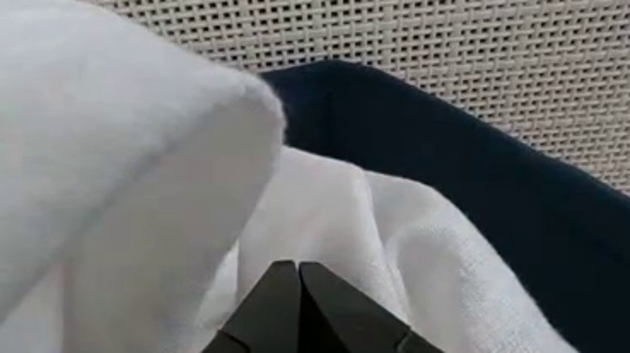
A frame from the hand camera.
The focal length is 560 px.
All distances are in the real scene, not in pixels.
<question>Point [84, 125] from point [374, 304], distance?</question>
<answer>5.0cm.</answer>
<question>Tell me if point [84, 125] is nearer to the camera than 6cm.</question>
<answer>No.</answer>
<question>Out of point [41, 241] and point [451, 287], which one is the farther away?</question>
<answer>Point [451, 287].</answer>
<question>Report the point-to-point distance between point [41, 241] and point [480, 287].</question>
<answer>7.5cm.</answer>
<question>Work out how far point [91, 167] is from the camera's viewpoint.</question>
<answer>7.5cm.</answer>
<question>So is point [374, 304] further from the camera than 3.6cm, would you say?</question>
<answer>Yes.</answer>
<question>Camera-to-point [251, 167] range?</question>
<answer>9.9cm.</answer>
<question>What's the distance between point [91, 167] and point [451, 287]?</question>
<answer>6.7cm.</answer>
